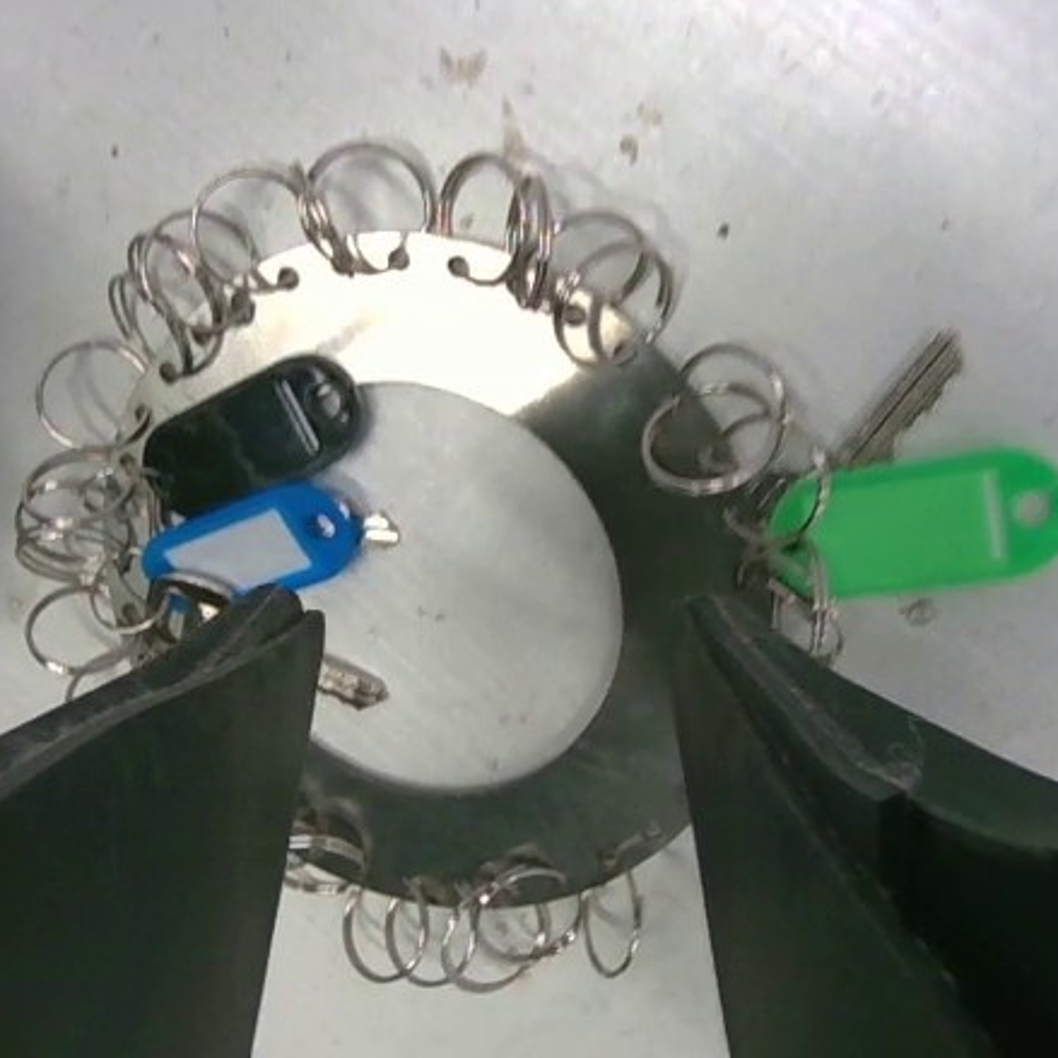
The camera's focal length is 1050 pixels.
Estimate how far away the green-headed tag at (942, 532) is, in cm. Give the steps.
True span ≈ 2.1 cm
Edge pixels: (932, 460), (950, 584)
Span in the image = sqrt((950 - 932)^2 + (584 - 460)^2) = 125 px
Depth = focal length * true span / span in the image = 1050 * 2.1 / 125 = 17.6 cm
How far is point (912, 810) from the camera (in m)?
0.068
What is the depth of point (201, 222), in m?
0.202
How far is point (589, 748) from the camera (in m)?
0.207
